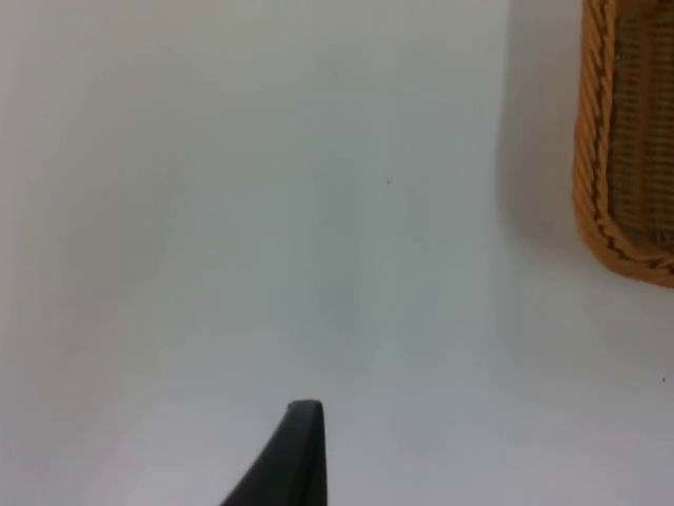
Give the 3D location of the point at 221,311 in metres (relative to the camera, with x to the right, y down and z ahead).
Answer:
(-0.066, 0.026, 0.356)

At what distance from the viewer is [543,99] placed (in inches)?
15.17

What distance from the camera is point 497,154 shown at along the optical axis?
378 mm

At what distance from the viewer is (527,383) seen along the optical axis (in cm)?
35.3

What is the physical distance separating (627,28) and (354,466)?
28.9 centimetres

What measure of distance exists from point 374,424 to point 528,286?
115mm

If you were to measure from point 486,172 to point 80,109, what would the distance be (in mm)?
238

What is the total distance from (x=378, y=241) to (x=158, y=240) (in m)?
0.124

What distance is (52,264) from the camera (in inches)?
14.12

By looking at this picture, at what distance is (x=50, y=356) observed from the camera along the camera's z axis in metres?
0.349

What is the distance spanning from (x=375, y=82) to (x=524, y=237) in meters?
0.126

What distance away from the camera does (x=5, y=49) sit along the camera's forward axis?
1.258ft

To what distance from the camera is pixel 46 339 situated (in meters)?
0.350

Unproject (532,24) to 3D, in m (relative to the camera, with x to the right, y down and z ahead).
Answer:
(0.116, -0.145, 0.395)

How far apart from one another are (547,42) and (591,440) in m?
0.232

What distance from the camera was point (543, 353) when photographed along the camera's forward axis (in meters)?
0.356

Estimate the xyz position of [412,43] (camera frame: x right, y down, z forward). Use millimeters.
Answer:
(43, -133, 391)

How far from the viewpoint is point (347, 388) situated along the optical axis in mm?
350
